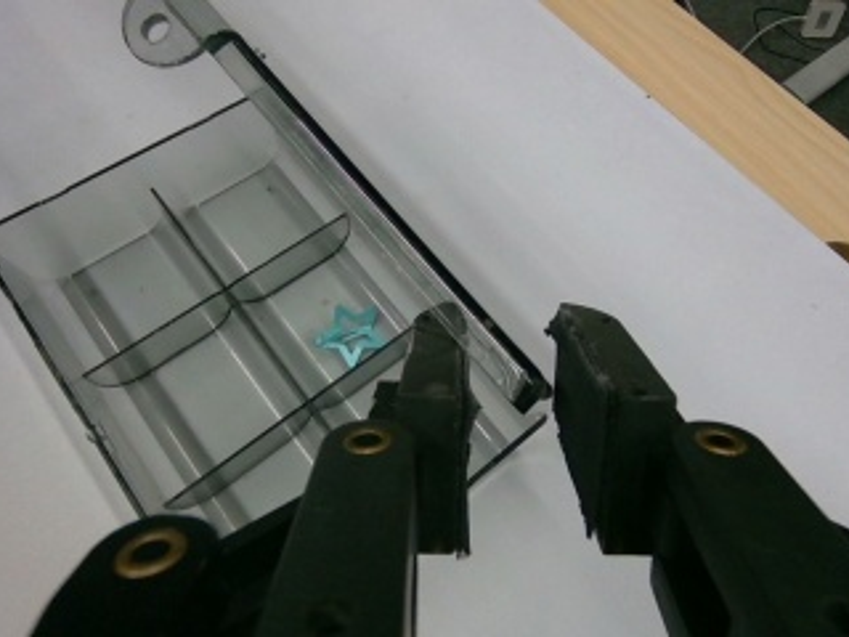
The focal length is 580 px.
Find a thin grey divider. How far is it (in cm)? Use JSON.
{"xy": [258, 285], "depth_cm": 24.3}
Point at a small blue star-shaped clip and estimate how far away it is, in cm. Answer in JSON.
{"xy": [354, 338], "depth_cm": 24.9}
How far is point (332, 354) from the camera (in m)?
0.25
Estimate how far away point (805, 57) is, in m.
1.26
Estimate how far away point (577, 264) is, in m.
0.28
